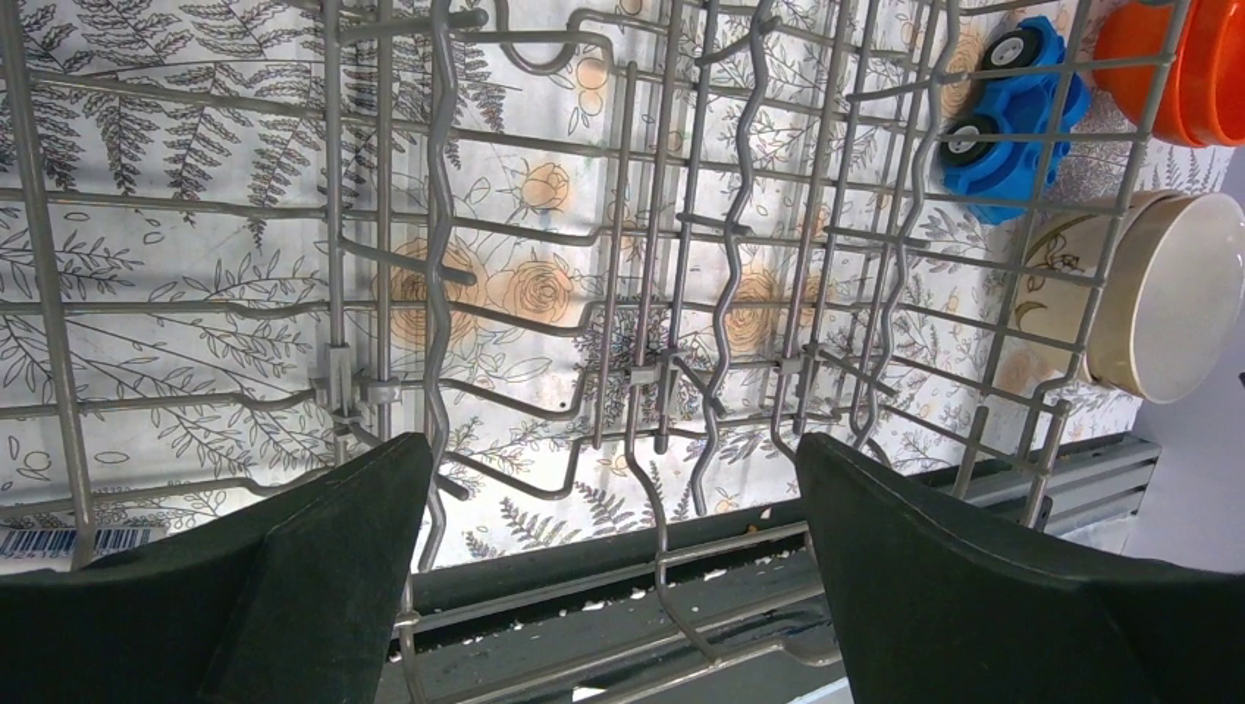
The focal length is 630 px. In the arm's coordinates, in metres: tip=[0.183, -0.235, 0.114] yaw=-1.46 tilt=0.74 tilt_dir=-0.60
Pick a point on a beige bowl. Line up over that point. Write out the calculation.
Beige bowl: pixel (1169, 308)
Where the gripper would land: (475, 329)
Gap right in the picture ~ 0.374 m
Gap up in the picture ~ -0.021 m (measured parallel to the ground, though from here the point appears above the landing spot)
Picture right, in the arm's axes = (cos(yaw), sin(yaw)) = (cos(-1.46), sin(-1.46)) = (0.111, -0.994)
Picture up, in the arm's axes = (-sin(yaw), cos(yaw)) = (0.994, 0.111)
Move = gap right * picture right + gap up * picture up = 0.374 * (0.111, -0.994) + (-0.021) * (0.994, 0.111) = (0.021, -0.374) m
Target = tip + move = (0.183, -0.235) + (0.021, -0.374) = (0.204, -0.609) m
Distance to move = sqrt(0.021**2 + (-0.374)**2) = 0.375 m
Already lined up (within 0.02 m)? 0.375 >= 0.02, so no
